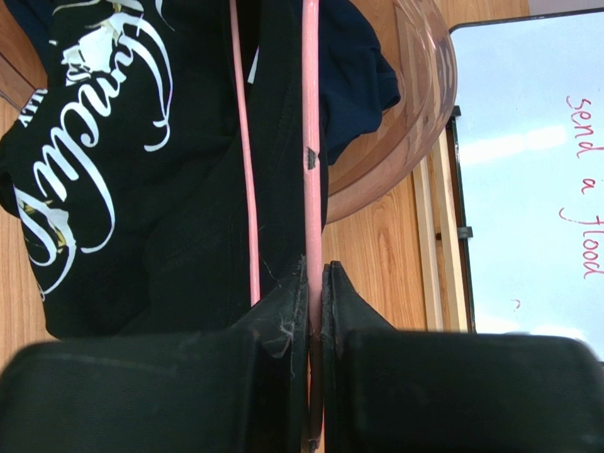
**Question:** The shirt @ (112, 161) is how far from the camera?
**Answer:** 7.3 inches

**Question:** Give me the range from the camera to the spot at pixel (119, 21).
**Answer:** 7.4 inches

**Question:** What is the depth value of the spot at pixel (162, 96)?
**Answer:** 7.3 inches

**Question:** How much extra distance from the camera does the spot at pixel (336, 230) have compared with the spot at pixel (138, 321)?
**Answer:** 7.5 inches

